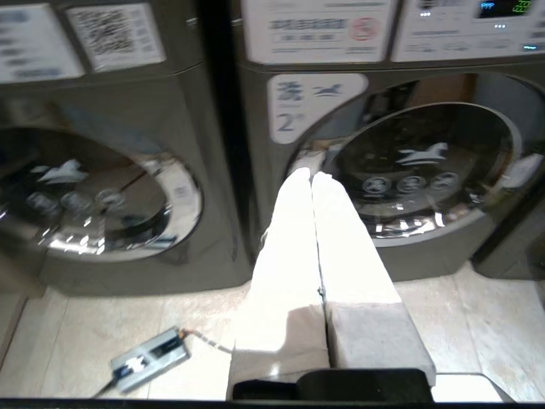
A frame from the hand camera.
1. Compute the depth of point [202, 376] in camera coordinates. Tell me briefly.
44.2 inches or so.
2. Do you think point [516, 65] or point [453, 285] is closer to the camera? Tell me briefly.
Point [516, 65].
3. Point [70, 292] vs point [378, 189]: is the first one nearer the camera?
no
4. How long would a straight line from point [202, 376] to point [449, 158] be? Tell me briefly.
approx 36.3 inches
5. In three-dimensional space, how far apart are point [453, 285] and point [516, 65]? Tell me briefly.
approx 33.9 inches
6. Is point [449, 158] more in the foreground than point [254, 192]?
yes
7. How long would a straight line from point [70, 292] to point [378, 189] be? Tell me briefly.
That's roughly 42.6 inches.
